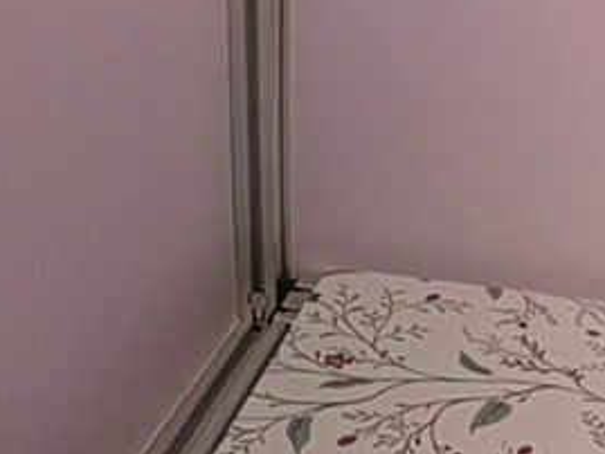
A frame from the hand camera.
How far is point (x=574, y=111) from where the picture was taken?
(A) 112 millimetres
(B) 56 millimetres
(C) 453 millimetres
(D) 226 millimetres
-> (C)
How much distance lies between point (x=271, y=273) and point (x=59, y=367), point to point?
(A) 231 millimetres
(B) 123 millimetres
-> (A)
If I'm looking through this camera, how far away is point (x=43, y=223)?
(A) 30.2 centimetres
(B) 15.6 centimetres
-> (A)
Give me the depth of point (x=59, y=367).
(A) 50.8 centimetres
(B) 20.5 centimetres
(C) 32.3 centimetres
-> (C)
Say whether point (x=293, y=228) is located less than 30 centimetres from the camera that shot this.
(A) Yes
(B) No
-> (B)
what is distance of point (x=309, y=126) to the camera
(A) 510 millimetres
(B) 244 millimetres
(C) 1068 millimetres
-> (A)
